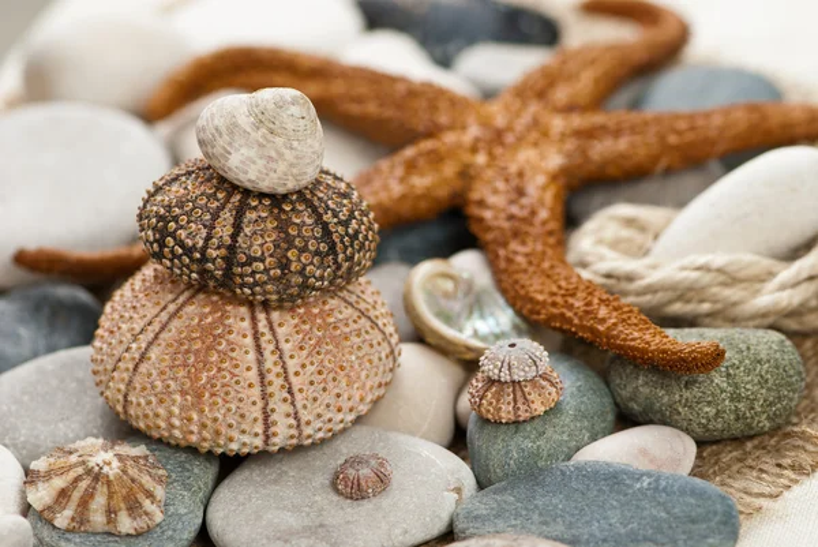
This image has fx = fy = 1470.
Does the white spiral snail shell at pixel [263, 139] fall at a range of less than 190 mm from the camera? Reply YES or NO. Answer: NO
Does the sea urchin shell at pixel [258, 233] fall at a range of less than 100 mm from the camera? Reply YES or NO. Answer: NO
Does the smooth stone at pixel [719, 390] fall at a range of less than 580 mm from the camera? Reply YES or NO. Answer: YES
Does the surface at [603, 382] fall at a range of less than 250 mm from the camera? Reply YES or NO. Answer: NO
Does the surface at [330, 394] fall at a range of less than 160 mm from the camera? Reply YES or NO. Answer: NO
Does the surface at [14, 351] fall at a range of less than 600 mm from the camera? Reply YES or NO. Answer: YES
